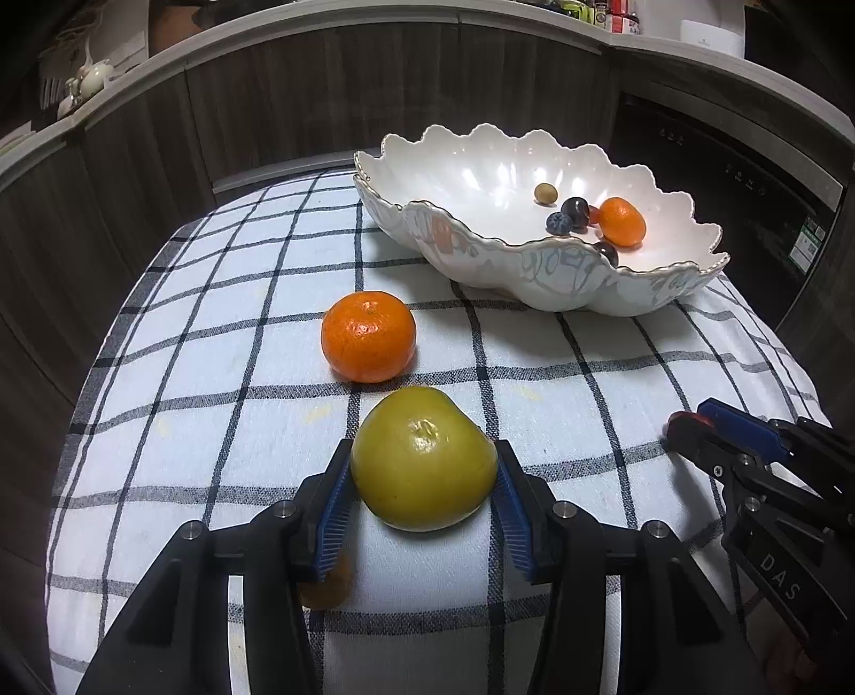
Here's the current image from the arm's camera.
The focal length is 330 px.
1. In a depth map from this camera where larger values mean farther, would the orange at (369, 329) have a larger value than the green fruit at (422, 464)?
yes
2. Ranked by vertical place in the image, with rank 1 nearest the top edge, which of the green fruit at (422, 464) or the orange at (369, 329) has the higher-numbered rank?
the green fruit
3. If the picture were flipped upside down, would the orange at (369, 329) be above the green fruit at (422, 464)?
no
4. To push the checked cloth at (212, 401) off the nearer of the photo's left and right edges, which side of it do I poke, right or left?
right
